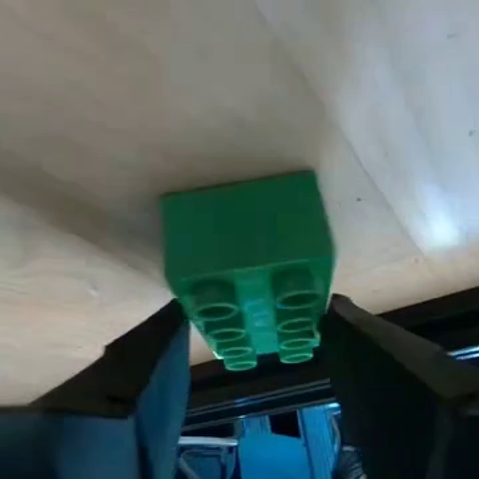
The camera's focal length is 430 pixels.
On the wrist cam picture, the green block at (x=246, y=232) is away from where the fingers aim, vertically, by 0.03 m up.
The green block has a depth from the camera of 0.08 m.
